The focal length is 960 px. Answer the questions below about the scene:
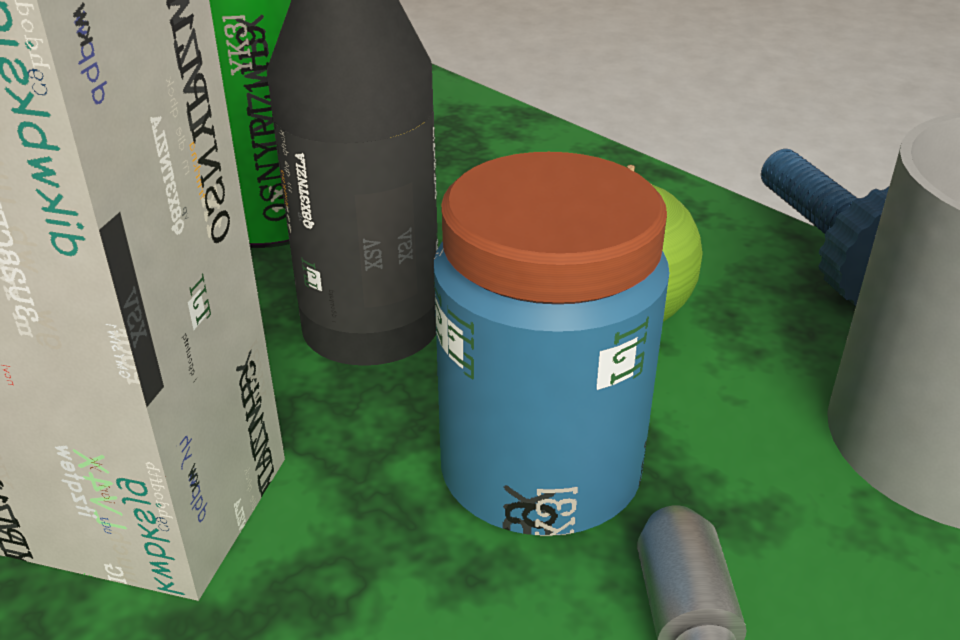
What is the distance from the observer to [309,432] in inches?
12.93

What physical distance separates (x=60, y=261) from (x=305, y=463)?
12.8 cm

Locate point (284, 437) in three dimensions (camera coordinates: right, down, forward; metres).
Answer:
(-0.067, 0.040, 0.326)

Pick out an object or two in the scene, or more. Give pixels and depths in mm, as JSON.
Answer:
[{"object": "jar", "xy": [548, 338], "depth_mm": 241}]

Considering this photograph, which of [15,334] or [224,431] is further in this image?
[224,431]

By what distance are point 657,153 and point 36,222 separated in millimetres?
2099

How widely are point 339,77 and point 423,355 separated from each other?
11.3cm

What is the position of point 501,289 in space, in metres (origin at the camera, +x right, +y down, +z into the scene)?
(0.005, -0.008, 0.240)

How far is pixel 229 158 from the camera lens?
9.84 inches

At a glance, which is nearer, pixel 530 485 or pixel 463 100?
pixel 530 485

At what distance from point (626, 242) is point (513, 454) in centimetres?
6.9

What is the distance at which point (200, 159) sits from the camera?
0.774ft

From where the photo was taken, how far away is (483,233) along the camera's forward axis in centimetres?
23.9

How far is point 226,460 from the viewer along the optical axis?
0.901 ft

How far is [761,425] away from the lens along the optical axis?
0.33 meters

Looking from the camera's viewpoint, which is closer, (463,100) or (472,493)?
(472,493)

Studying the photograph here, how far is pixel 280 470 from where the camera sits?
314mm

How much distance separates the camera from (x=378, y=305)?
343 millimetres
